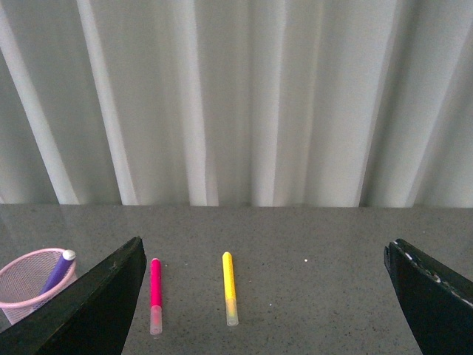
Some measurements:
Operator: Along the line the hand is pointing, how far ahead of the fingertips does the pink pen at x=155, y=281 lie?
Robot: approximately 24.0cm
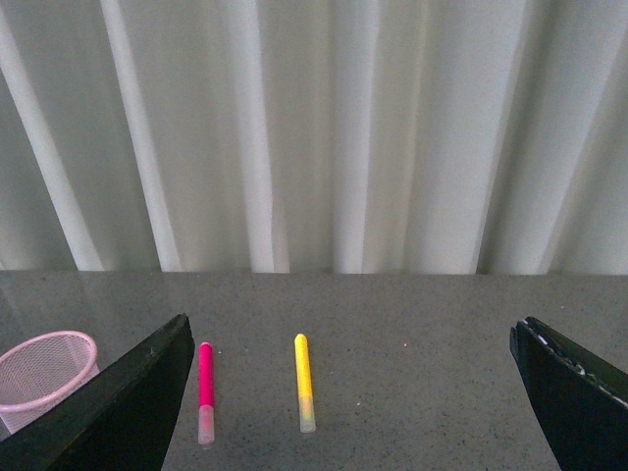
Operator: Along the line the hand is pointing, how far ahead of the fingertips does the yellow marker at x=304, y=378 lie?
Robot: approximately 23.3cm
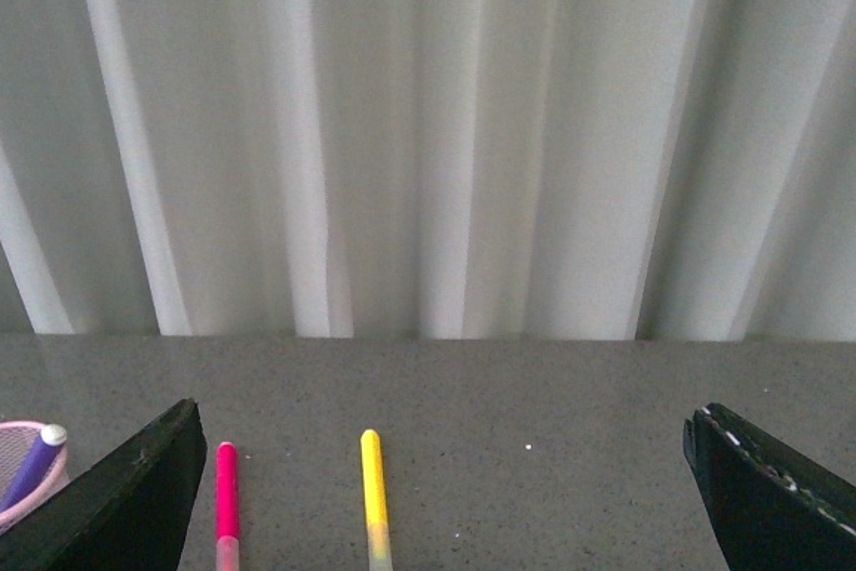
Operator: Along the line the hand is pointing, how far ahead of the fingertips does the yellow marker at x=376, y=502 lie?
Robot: approximately 22.8cm
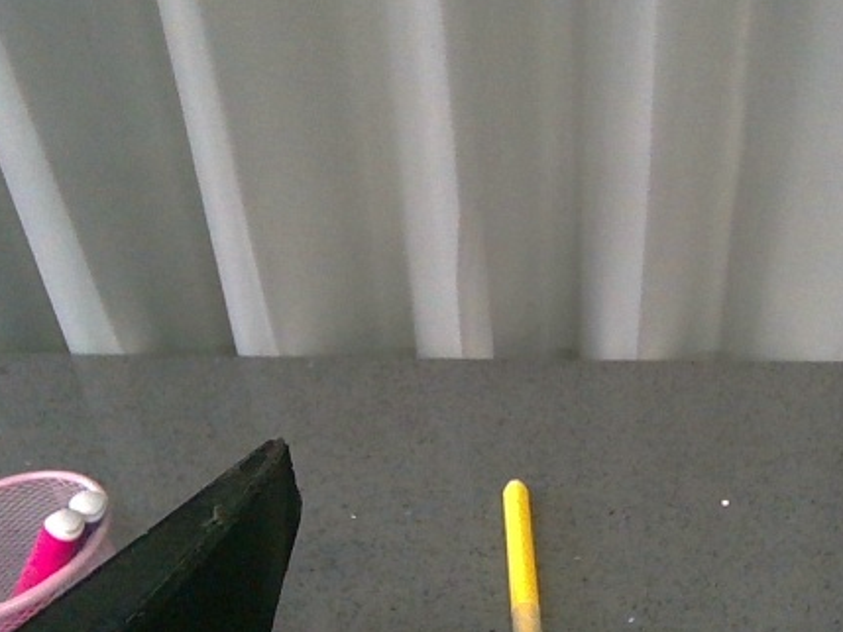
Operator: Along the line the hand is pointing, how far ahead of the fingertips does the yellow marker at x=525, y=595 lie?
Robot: approximately 21.5cm
